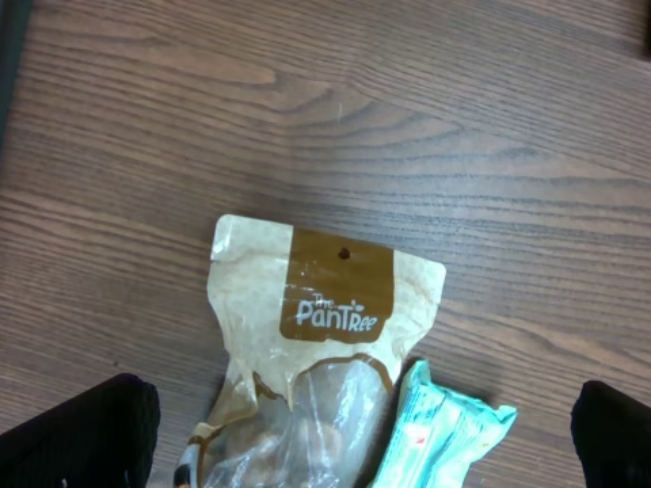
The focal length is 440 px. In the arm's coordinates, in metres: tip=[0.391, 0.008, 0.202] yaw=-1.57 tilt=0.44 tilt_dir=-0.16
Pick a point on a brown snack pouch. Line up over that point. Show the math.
Brown snack pouch: pixel (324, 300)
Spot straight below the gripper: (338, 298)
Offset right in the image ~ -0.008 m
Offset up in the image ~ -0.001 m
Image right, in the arm's axes = (cos(yaw), sin(yaw)) = (cos(-1.57), sin(-1.57)) = (0.001, -1.000)
Image up, in the arm's axes = (-sin(yaw), cos(yaw)) = (1.000, 0.001)
Move = offset right * image right + offset up * image up = -0.008 * (0.001, -1.000) + (-0.001) * (1.000, 0.001) = (-0.001, 0.008) m
Target = tip + move = (0.391, 0.008) + (-0.001, 0.008) = (0.390, 0.016) m
Distance to move = sqrt((-0.001)**2 + 0.008**2) = 0.008 m
Lined up before the move (within 0.02 m)? 0.008 < 0.02, so yes
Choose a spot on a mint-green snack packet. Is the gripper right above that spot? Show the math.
Mint-green snack packet: pixel (450, 427)
Spot straight below the gripper: (338, 298)
Offset right in the image ~ 0.071 m
Offset up in the image ~ -0.083 m
Image right, in the arm's axes = (cos(yaw), sin(yaw)) = (cos(-1.57), sin(-1.57)) = (0.001, -1.000)
Image up, in the arm's axes = (-sin(yaw), cos(yaw)) = (1.000, 0.001)
Move = offset right * image right + offset up * image up = 0.071 * (0.001, -1.000) + (-0.083) * (1.000, 0.001) = (-0.083, -0.071) m
Target = tip + move = (0.391, 0.008) + (-0.083, -0.071) = (0.308, -0.063) m
Distance to move = sqrt((-0.083)**2 + (-0.071)**2) = 0.109 m
Lined up (within 0.02 m)? 0.109 >= 0.02, so no
